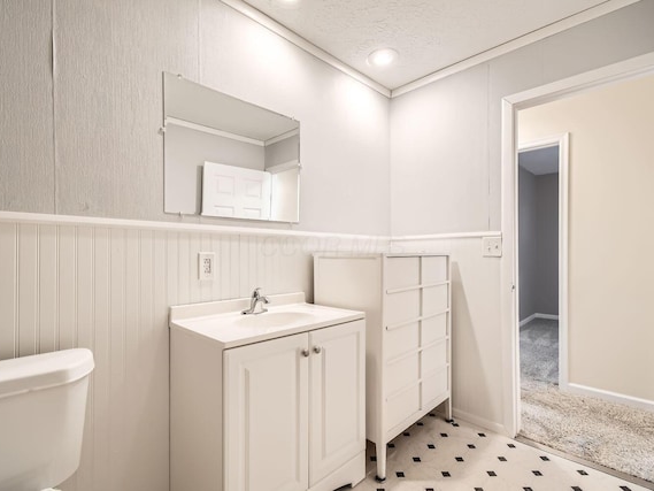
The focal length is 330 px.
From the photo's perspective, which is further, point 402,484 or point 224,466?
point 402,484

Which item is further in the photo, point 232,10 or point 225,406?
point 232,10

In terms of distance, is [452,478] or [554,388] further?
[554,388]

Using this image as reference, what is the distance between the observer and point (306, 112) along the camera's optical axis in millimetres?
1988

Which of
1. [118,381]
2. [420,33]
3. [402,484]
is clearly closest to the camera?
[118,381]

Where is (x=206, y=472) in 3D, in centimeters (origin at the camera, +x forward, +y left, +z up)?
(117, 42, -79)

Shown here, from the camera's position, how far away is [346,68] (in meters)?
2.21

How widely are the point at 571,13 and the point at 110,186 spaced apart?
7.79 feet

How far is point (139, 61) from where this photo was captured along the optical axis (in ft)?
4.49

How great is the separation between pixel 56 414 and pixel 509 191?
2.27 metres

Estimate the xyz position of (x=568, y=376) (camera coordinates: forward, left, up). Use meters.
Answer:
(2.49, -1.83, -0.99)

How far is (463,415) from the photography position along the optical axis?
2125 mm

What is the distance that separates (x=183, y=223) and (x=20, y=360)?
699 millimetres

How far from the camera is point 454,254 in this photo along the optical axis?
2.20m

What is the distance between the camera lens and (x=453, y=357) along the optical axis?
2.19 meters

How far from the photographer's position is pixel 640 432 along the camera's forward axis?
75.0 inches

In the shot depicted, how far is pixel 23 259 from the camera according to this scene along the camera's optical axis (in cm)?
112

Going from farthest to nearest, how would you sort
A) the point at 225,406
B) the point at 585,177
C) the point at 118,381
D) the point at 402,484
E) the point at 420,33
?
1. the point at 585,177
2. the point at 420,33
3. the point at 402,484
4. the point at 118,381
5. the point at 225,406

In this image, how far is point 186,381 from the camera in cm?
130

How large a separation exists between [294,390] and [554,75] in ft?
6.95

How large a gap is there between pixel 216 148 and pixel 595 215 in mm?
2677

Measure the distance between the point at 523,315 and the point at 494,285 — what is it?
332cm

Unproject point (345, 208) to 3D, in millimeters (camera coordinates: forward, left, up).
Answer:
(2221, -124, 246)
